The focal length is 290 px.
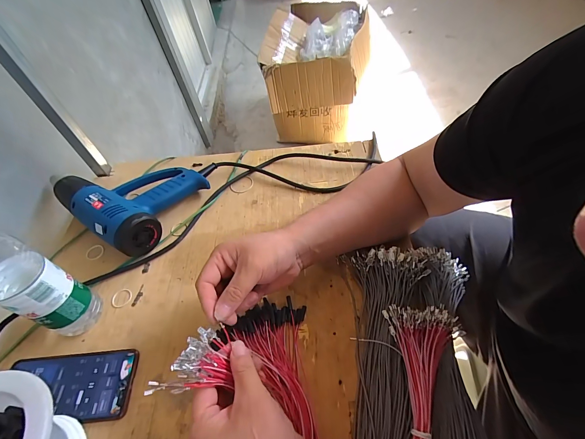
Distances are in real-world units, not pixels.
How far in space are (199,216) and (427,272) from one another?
379mm

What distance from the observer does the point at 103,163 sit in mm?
605

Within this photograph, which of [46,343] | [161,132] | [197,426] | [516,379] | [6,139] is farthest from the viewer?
[161,132]

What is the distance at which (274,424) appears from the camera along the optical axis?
23.8 centimetres

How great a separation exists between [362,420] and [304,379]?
0.075 metres

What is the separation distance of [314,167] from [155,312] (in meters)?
0.373

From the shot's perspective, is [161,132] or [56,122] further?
[161,132]

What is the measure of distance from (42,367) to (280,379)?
31.2 centimetres

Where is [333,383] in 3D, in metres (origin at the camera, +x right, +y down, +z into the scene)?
(0.049, 0.198, 0.345)

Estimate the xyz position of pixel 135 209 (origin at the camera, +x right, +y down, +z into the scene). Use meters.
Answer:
(-0.249, -0.015, 0.456)

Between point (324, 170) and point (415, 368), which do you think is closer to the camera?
point (415, 368)

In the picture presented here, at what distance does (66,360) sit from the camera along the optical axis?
37.5 centimetres

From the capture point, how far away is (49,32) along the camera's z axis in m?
0.583

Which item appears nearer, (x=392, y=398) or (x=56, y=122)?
(x=392, y=398)

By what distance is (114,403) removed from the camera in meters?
0.342

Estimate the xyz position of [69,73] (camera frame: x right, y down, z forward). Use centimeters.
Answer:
(-50.1, -32.9, 64.4)

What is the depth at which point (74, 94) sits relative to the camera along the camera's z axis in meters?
0.667

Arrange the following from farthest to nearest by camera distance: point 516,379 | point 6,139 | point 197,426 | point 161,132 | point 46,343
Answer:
point 161,132 → point 6,139 → point 46,343 → point 516,379 → point 197,426

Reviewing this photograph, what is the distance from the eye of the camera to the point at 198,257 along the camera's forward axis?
46.8 cm

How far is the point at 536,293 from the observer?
26.5cm

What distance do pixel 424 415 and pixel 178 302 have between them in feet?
1.112

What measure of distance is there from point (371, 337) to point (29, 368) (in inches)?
17.45

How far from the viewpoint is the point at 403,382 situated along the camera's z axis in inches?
12.96
